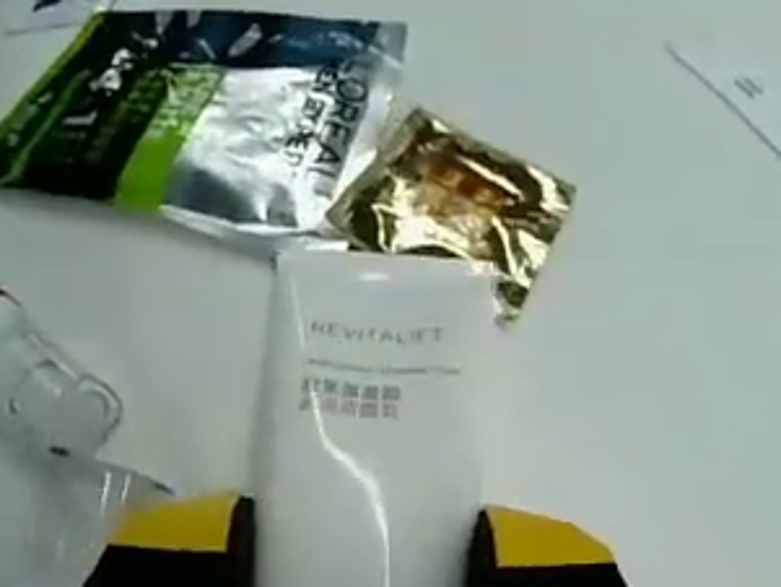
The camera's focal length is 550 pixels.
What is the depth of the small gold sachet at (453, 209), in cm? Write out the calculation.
Physical span ~ 6.3 cm
Edges: (370, 169), (545, 254)
Apparent span = sqrt((545 - 370)**2 + (254 - 169)**2) = 195 px
Depth = focal length * physical span / apparent span = 550 * 6.3 / 195 = 17.8 cm
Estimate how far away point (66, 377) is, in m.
0.12
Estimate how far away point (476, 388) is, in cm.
13.7
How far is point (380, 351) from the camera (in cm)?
13.5
